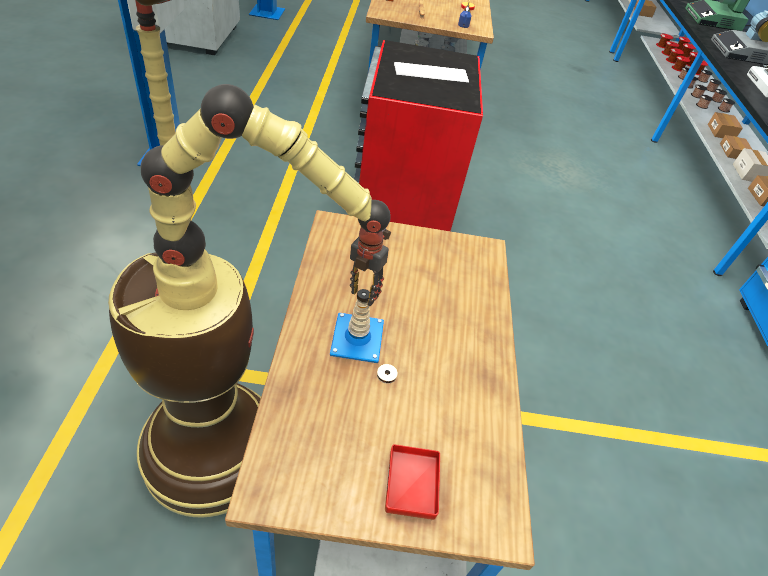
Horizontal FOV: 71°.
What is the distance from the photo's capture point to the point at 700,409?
2.74 m

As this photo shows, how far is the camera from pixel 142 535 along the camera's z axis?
201.5 centimetres

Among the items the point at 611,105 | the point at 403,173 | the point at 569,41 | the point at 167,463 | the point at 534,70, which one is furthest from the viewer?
the point at 569,41

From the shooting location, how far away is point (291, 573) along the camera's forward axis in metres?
1.99

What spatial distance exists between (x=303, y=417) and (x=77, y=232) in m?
2.27

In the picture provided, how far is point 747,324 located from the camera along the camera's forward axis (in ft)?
10.57

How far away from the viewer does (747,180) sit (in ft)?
12.53

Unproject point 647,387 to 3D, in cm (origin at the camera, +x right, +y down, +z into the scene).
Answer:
(136.3, 51.5, 279.8)

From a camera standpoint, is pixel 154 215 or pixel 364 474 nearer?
pixel 154 215

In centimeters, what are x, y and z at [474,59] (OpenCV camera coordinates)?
(52.9, -133.4, 315.8)

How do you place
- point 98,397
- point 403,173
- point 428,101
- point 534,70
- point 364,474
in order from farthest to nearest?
point 534,70 → point 403,173 → point 428,101 → point 98,397 → point 364,474

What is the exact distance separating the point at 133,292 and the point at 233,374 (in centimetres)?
37.5

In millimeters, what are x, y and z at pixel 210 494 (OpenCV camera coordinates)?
(-639, 760, 1991)

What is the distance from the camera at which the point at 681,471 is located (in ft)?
8.16

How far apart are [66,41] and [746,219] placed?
5.61 m

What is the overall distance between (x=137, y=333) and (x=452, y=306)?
38.63 inches

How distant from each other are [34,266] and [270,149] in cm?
230.7

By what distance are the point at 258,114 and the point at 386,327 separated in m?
0.83

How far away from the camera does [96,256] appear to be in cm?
293.9

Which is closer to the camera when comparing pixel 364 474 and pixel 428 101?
pixel 364 474

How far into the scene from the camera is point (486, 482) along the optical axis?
56.17 inches

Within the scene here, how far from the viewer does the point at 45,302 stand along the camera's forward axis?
268.7 cm
